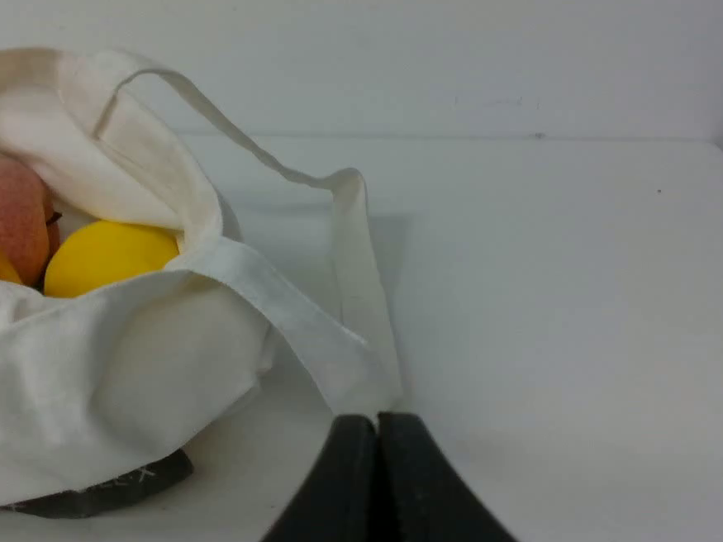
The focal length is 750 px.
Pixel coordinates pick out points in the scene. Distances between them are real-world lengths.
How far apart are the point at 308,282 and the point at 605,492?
19.9 centimetres

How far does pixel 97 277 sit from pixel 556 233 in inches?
11.25

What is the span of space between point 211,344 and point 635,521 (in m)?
0.18

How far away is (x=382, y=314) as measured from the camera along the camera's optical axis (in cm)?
40.5

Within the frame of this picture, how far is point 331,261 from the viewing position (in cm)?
45.3

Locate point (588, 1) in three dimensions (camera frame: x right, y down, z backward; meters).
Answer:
(0.162, -0.192, -0.539)

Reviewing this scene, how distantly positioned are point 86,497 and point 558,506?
0.19m

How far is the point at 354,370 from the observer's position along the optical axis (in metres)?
0.30

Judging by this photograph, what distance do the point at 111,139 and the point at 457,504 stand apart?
0.948 feet

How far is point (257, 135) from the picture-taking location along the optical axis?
0.59 metres

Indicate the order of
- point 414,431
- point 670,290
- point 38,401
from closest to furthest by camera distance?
point 414,431 < point 38,401 < point 670,290

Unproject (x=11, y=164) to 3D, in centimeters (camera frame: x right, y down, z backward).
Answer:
(-16.9, -5.2, -36.1)

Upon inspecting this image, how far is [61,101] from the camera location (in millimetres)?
342

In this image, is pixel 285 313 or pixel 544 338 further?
pixel 544 338

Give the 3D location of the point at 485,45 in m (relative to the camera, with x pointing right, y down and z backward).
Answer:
(0.091, -0.166, -0.556)

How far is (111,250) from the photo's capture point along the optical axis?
13.33 inches

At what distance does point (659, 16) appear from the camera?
1.792 ft

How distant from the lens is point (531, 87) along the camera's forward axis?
0.58m

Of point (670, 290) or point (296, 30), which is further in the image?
point (296, 30)

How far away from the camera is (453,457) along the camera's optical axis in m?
0.33

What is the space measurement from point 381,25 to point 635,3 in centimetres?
18.2

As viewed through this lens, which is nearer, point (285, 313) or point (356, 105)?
point (285, 313)

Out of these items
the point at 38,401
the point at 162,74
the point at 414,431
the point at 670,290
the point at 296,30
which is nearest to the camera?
the point at 414,431
